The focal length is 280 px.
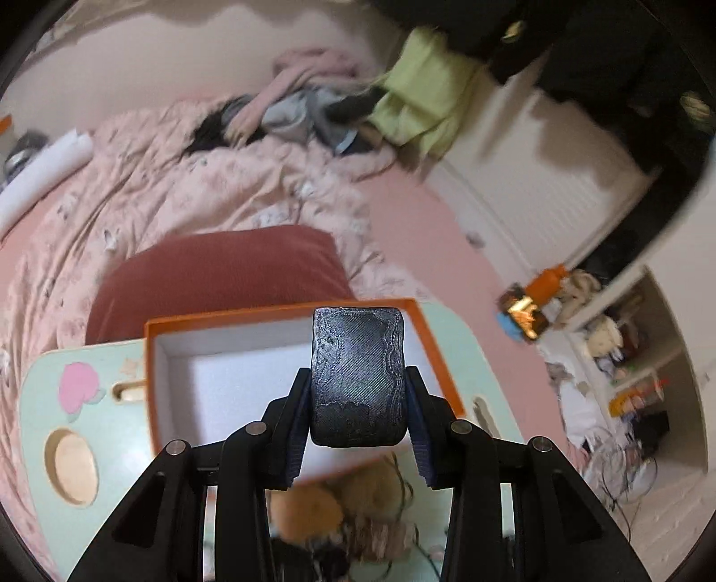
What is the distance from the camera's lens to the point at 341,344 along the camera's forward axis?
114 millimetres

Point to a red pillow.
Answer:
[224, 278]

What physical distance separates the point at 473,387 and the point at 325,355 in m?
0.28

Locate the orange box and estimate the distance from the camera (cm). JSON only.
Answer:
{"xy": [287, 316], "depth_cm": 23.4}

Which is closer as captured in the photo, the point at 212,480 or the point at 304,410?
the point at 212,480

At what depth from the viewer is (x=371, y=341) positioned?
0.377 ft

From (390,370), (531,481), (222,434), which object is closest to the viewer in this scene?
(531,481)

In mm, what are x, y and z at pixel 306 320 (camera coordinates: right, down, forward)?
(-48, 17, 249)

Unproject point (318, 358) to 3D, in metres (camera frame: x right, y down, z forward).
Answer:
(-0.016, 0.023, 0.111)

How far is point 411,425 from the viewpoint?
9.4cm

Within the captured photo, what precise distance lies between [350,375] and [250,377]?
16.4 centimetres

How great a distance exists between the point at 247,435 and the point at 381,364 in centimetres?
6.0

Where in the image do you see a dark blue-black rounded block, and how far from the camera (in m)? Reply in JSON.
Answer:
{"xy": [358, 376], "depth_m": 0.108}

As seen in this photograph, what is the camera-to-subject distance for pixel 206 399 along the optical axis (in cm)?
20.5

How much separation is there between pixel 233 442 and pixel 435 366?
22.6cm

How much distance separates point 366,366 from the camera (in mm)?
110

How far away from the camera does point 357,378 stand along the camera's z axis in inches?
4.25

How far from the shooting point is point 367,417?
0.10 metres

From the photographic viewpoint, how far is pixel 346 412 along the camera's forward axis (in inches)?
3.99

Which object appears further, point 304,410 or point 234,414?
point 234,414
